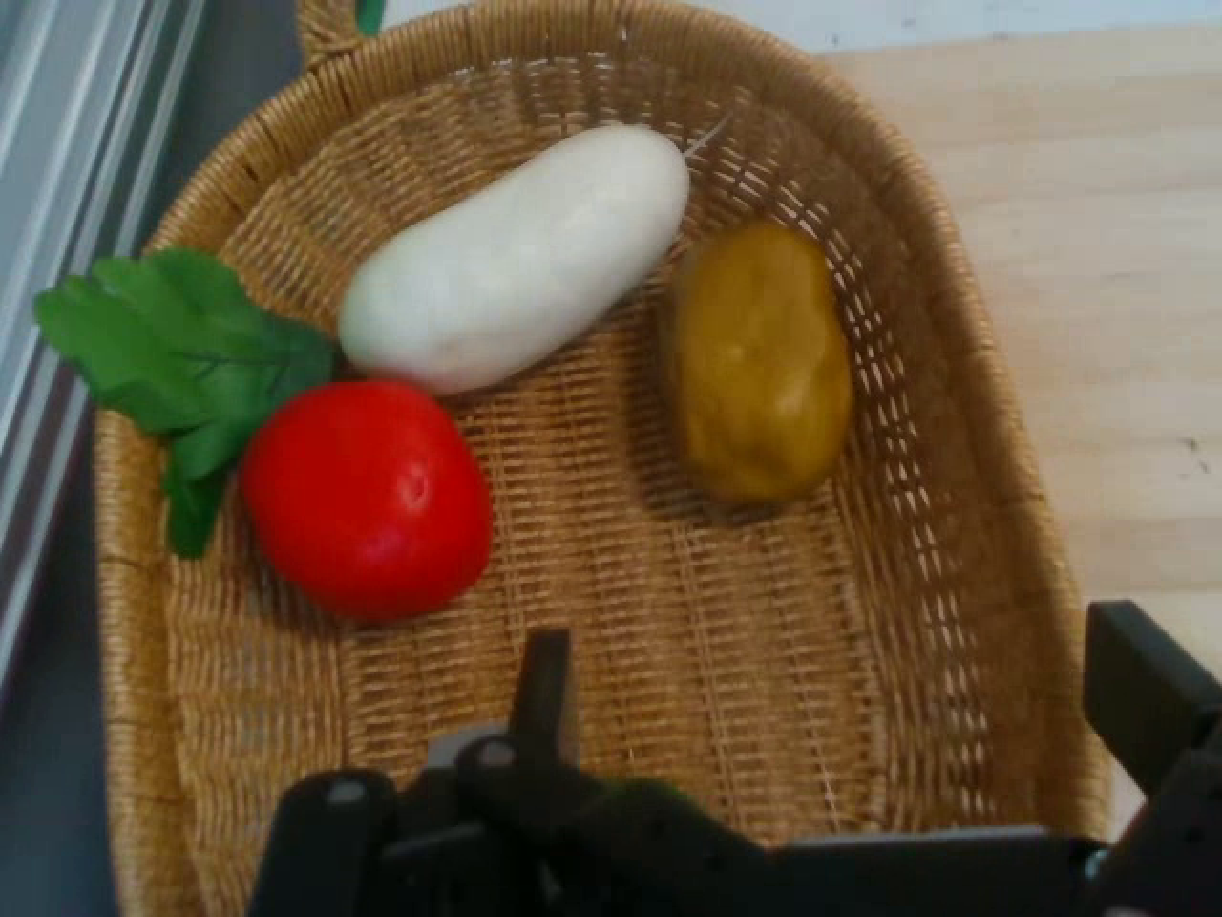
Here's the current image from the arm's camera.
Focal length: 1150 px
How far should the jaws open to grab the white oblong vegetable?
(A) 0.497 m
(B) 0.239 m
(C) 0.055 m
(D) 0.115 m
(C) 0.055 m
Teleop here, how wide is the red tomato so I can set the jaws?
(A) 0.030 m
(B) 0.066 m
(B) 0.066 m
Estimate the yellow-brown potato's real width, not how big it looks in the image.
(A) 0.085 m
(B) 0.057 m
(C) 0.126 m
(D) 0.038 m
(B) 0.057 m
